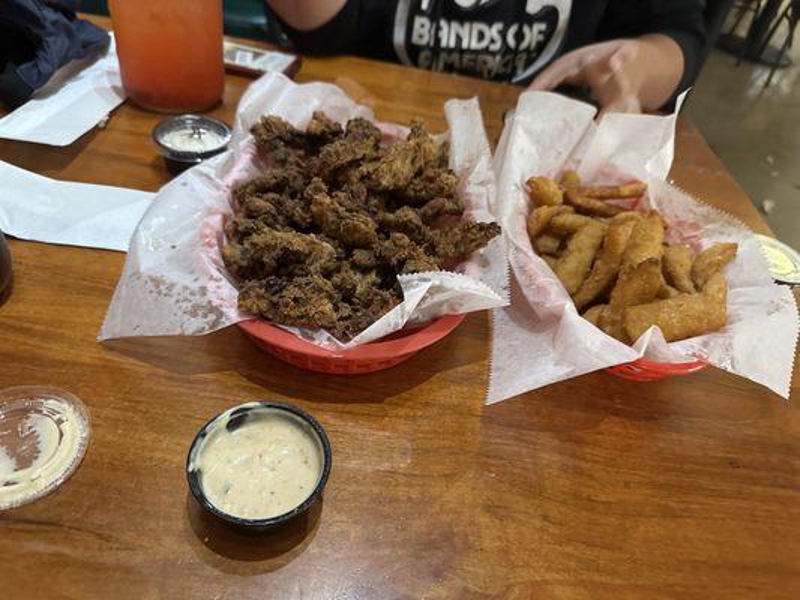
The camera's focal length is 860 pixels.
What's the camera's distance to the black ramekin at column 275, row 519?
44.7 cm.
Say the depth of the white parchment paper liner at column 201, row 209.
60.6 cm.
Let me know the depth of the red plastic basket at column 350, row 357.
52.4 cm.
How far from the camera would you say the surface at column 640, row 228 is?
60.5 cm.
